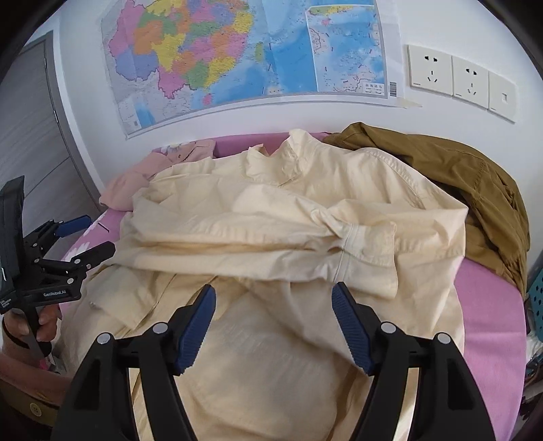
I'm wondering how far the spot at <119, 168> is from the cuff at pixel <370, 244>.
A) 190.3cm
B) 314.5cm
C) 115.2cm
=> C
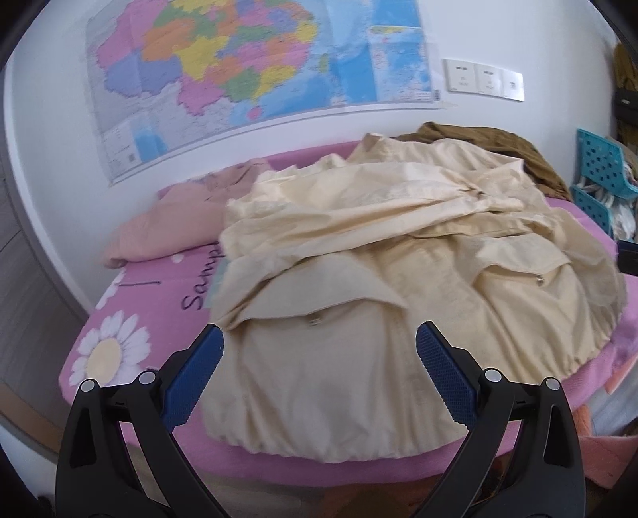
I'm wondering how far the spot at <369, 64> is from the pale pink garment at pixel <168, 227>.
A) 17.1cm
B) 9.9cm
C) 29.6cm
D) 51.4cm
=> D
